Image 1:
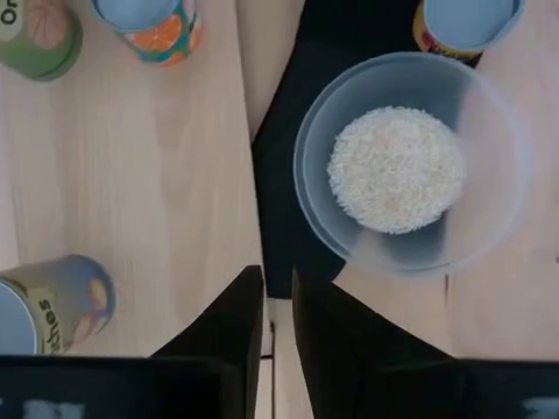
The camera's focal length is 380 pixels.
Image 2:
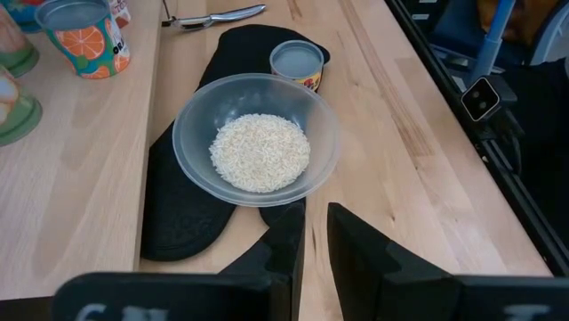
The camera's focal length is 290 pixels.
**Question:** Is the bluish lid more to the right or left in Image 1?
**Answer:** right

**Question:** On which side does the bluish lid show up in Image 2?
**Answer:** left

